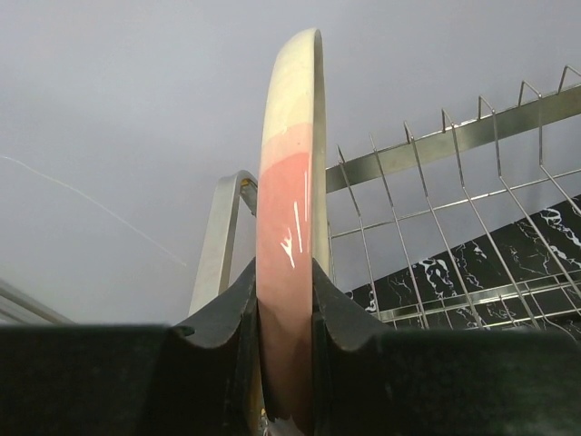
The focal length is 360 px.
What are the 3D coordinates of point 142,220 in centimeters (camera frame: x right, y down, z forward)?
(-19.5, -0.1, 46.3)

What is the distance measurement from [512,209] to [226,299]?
2.096 feet

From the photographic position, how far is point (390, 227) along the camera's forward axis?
566 millimetres

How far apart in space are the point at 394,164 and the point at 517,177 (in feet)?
1.180

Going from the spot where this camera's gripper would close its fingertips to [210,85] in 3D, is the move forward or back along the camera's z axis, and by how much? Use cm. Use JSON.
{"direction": "forward", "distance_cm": 21.9}

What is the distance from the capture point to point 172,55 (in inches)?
13.52

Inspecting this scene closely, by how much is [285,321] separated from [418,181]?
1.520ft

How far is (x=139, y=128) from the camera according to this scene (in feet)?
1.257

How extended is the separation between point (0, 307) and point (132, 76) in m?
0.374

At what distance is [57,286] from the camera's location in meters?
0.512

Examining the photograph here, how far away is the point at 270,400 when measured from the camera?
0.310 ft

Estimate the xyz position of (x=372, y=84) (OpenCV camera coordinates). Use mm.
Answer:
(92, -155, 401)

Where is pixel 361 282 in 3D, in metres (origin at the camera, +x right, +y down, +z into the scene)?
(0.127, 0.112, 0.645)

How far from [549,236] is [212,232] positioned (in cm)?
58.4

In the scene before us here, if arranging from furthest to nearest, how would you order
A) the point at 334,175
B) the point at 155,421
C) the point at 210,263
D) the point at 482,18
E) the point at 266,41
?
the point at 482,18, the point at 266,41, the point at 334,175, the point at 210,263, the point at 155,421

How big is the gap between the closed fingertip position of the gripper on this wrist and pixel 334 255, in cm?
44.2

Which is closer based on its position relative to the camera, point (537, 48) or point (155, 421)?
point (155, 421)

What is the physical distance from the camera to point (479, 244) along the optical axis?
61.7 centimetres

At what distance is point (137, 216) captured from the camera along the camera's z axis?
45.7 centimetres

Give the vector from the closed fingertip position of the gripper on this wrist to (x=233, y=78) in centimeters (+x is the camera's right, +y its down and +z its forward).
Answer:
(-5.9, -16.8, 21.8)

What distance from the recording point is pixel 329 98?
0.402 meters

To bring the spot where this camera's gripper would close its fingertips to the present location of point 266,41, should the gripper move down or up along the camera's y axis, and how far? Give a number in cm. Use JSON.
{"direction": "up", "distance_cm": 19.9}

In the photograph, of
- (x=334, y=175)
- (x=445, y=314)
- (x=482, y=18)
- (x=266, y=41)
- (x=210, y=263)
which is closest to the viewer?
(x=210, y=263)

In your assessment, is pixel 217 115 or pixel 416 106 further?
pixel 416 106

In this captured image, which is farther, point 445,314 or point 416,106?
point 445,314

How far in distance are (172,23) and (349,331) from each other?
348 mm

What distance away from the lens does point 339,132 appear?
0.433 m
